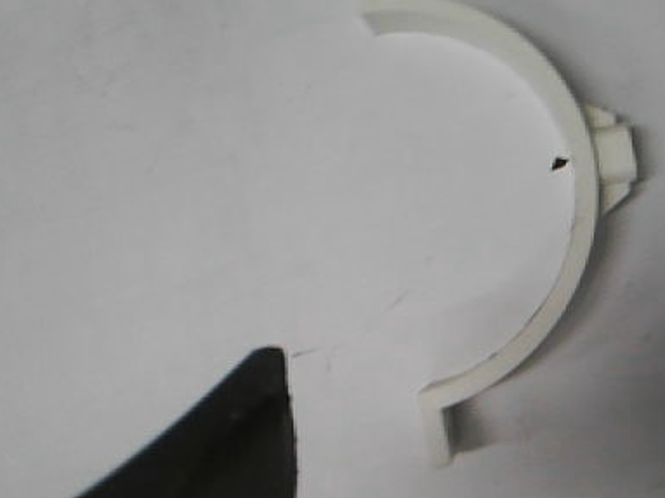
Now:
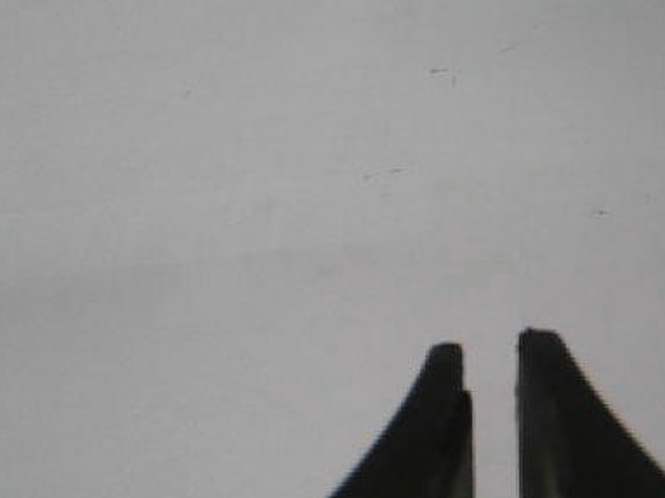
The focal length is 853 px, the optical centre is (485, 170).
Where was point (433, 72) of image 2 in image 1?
[296, 350]
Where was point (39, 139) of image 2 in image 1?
out of view
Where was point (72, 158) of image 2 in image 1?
out of view
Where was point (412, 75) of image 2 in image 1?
hidden
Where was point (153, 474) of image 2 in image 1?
out of view
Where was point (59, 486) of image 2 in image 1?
out of view
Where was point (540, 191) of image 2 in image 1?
out of view
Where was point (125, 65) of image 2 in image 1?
out of view
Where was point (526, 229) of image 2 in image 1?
out of view
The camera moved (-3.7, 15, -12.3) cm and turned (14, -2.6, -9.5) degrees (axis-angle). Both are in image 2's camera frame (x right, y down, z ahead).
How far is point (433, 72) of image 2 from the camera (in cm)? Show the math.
In image 1: (296, 350)
Lens distortion: small
Without the rotation = (296, 350) rotated by (-14, 2.6, 9.5) degrees = (275, 546)
Shift in y = 546 − 72 = 474 px
Pixels from centre = 546 − 170 = 376 px
Depth = (focal length × move down − pixels from centre × move ahead) ÷ shift = (853 × 15 − 376 × (-12.3)) ÷ 474 = (12795 − (-4624.8)) ÷ 474 = 17419.8 ÷ 474 = 36.8 cm
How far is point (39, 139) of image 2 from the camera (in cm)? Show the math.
In image 1: out of view, so can't triangulate
Depth by eye ≈ 36.7 cm
